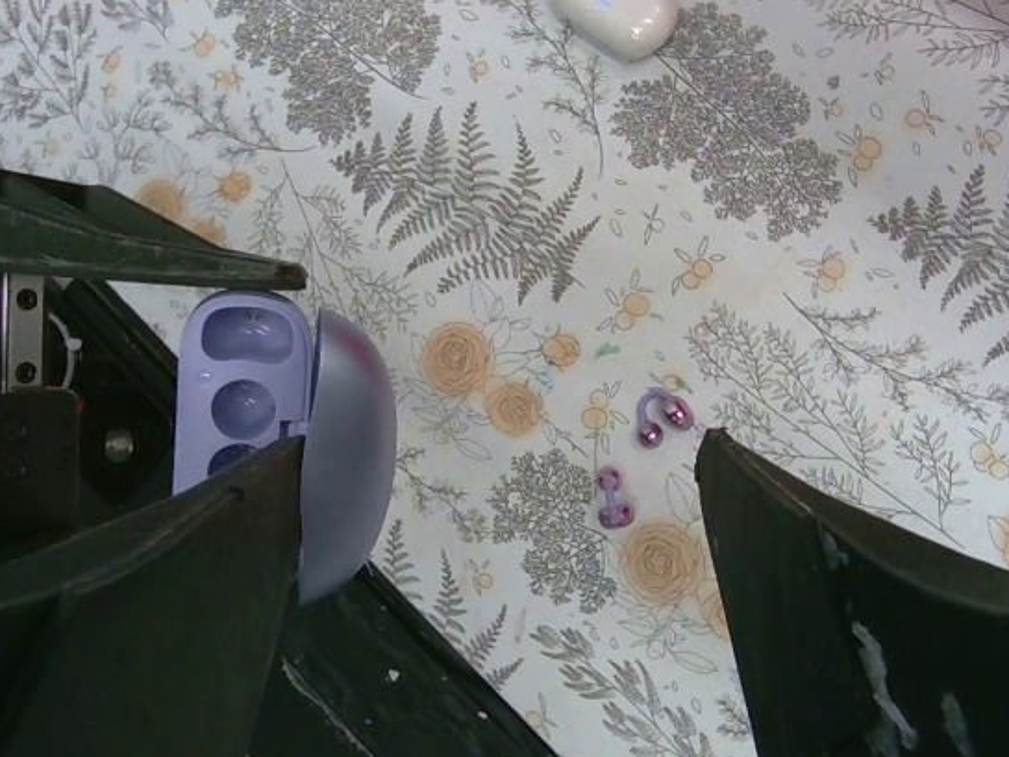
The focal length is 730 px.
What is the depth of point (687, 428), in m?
0.352
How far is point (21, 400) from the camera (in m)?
0.191
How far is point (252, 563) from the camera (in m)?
0.117
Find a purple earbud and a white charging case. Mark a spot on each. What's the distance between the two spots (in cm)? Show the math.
Purple earbud: pixel (615, 513), depth ~ 34.7 cm
White charging case: pixel (615, 0), depth ~ 35.6 cm
Gap across the image ~ 25.0 cm
Depth gap = 35.6 - 34.7 = 0.9 cm
Total distance = sqrt(gap across the image**2 + depth gap**2) = sqrt(25.0**2 + 0.9**2) = 25.0 cm
